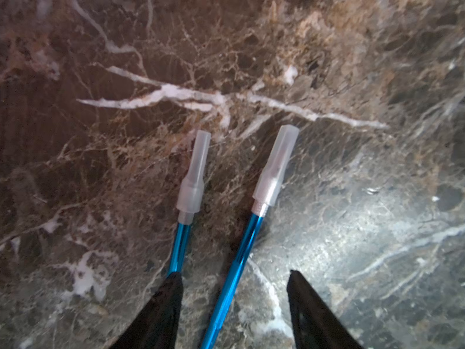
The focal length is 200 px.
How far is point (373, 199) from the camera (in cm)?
11.8
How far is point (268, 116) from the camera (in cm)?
11.1
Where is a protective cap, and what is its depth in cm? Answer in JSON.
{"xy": [271, 178], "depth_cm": 10.8}
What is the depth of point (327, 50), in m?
0.108
